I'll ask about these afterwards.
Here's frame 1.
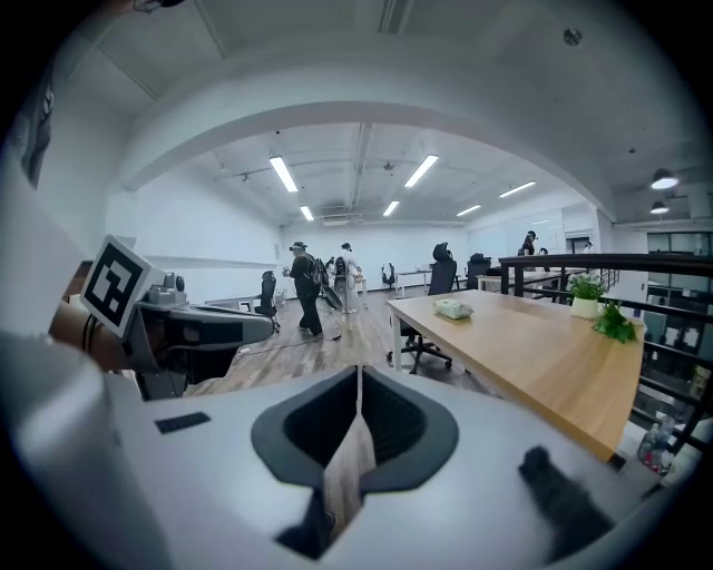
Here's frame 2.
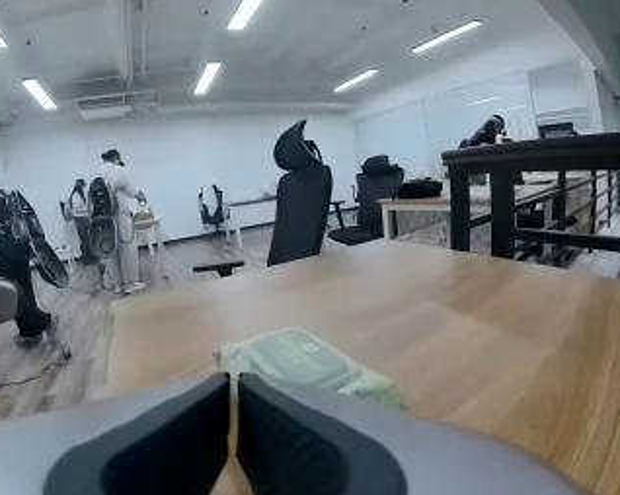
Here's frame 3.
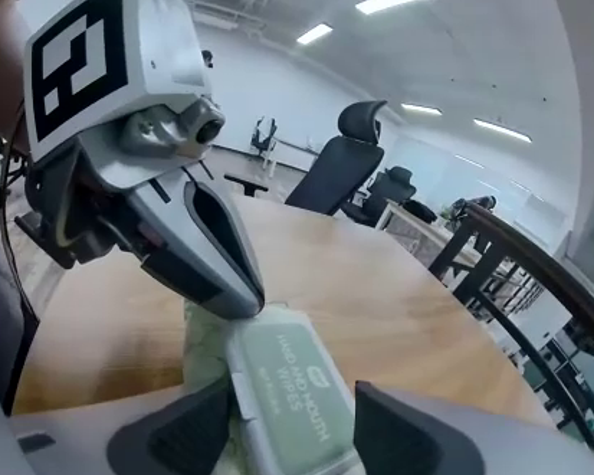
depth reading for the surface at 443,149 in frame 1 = 3.1 m
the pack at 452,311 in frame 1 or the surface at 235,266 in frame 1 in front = the pack at 452,311 in frame 1
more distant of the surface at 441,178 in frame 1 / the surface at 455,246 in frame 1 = the surface at 455,246 in frame 1
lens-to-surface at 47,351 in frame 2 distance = 1.6 m
